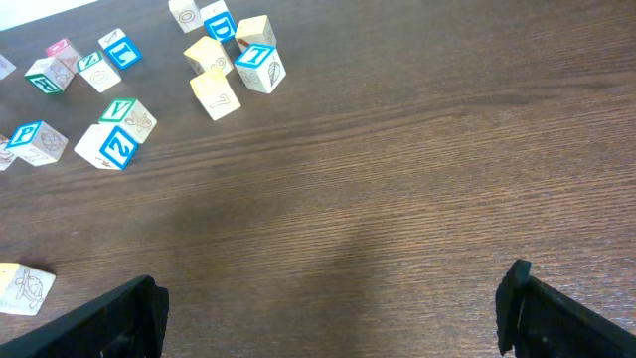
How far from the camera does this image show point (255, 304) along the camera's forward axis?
0.20m

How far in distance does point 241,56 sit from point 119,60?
0.20m

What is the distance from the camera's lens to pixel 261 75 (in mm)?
288

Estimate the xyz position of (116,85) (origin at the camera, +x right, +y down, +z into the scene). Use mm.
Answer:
(-237, -112, 383)

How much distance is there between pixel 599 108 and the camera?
0.21m

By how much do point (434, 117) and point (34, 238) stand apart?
1.146ft

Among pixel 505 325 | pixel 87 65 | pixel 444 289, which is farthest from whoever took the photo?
pixel 87 65

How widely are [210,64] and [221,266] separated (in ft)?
0.67

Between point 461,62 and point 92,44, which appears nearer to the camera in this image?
point 461,62

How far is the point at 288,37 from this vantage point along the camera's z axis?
1.145 feet

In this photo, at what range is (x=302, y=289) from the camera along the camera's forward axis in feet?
0.65

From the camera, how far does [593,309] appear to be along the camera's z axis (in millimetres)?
157

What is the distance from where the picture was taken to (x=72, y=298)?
0.23 m

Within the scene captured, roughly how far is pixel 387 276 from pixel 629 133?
0.18 metres

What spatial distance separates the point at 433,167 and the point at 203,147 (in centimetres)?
19.4

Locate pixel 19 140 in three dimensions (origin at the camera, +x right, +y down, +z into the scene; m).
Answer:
(-0.289, -0.037, 0.312)

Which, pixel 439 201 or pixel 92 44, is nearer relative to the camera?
pixel 439 201

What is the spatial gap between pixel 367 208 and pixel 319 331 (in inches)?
3.22

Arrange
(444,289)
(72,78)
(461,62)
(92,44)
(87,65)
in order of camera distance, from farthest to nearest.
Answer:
(92,44) > (72,78) > (87,65) > (461,62) > (444,289)

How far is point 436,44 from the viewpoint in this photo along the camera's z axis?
0.29 meters

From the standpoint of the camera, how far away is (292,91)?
0.977 ft

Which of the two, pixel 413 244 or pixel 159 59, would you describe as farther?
pixel 159 59

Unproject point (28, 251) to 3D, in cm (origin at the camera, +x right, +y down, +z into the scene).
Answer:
(-24.3, 6.1, 27.1)
